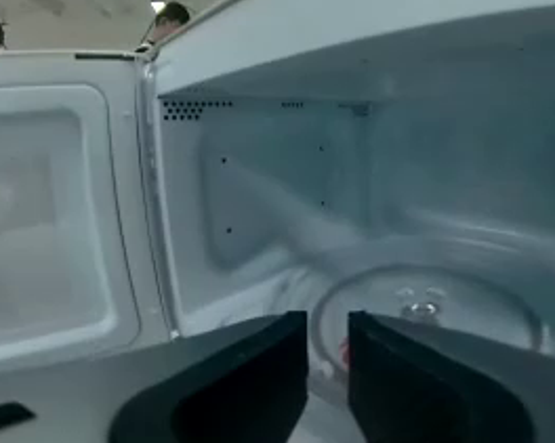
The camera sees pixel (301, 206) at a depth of 34.3 cm.
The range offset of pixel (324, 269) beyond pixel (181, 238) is 7.9 cm.
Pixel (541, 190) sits 26.1 cm from the camera.
